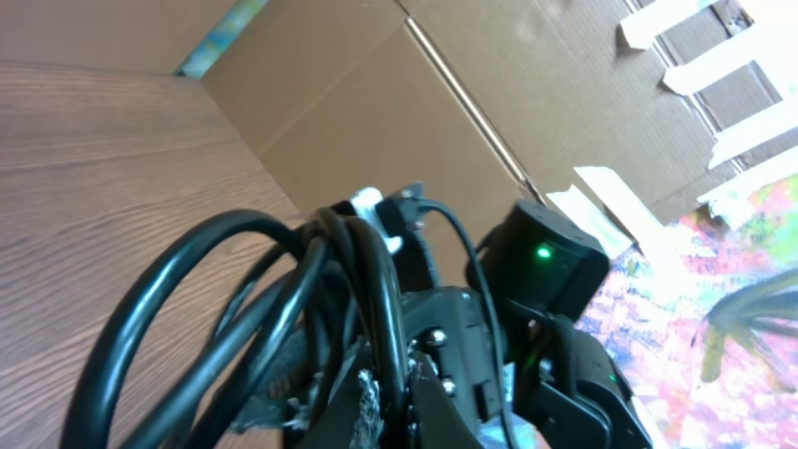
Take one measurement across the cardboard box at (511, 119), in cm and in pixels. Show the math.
True span ≈ 92.5 cm
Edges: (231, 119), (702, 119)
Span in pixels = 702 - 231 = 471 px
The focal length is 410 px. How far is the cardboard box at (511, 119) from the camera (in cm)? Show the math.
Depth = focal length * true span / span in pixels = 410 * 92.5 / 471 = 80.5 cm
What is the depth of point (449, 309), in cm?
18.1
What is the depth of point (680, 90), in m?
0.681
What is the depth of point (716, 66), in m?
0.660
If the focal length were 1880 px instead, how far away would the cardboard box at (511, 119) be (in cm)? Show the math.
Depth = focal length * true span / span in pixels = 1880 * 92.5 / 471 = 369.2 cm
